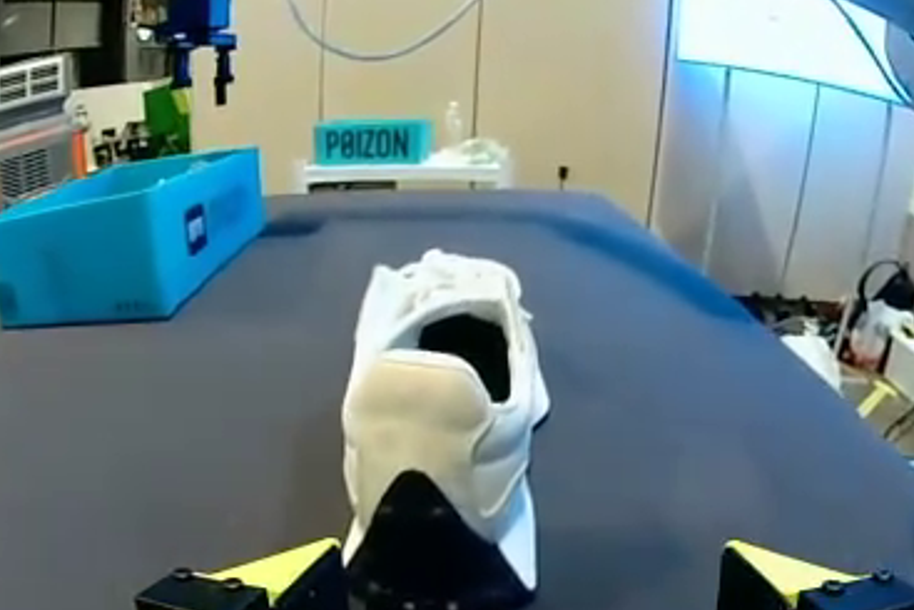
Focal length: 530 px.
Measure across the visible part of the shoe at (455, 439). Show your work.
True size: about 7.5 cm
Opposite edges: (342, 432), (531, 445)
Apparent size = sqrt((531 - 342)^2 + (445 - 432)^2) = 189 px
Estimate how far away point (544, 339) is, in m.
0.473
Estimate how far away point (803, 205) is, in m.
2.300
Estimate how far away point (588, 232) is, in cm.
82.3
